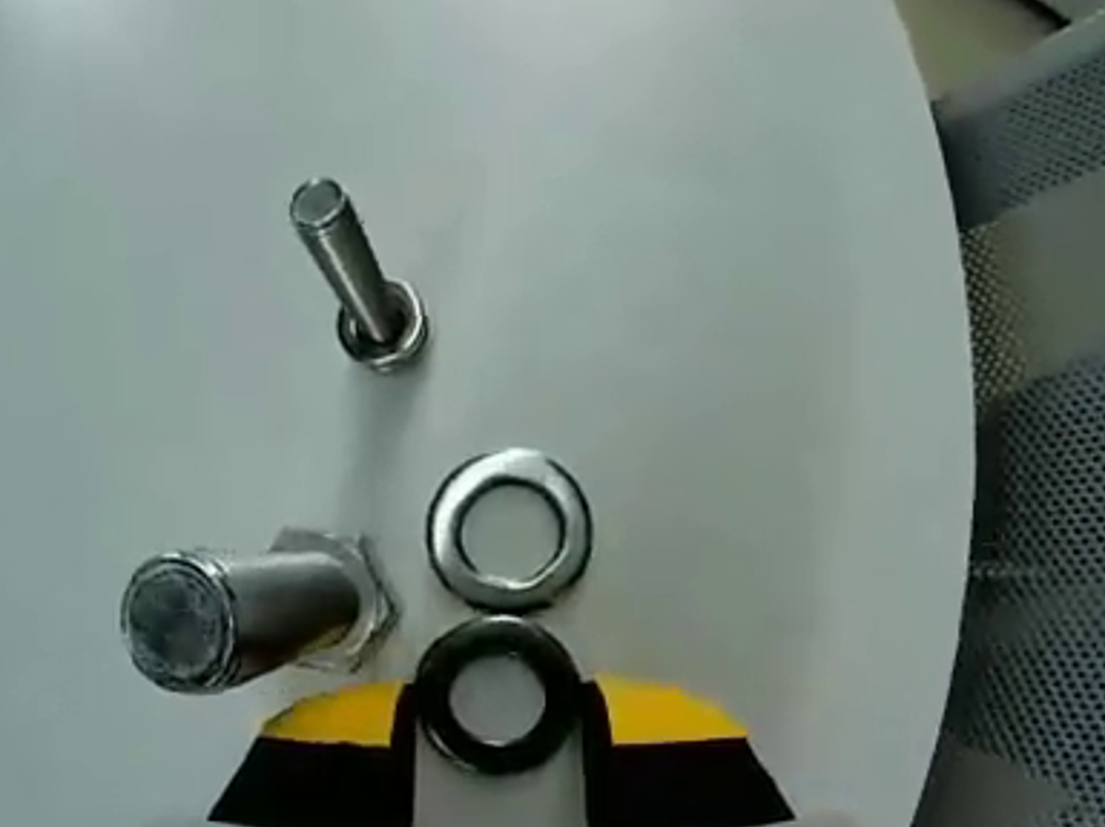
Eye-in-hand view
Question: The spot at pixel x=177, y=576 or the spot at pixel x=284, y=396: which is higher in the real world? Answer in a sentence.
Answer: The one that's higher is the spot at pixel x=177, y=576.

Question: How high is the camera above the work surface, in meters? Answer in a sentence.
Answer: The lens's height over the work surface is 0.136 m.

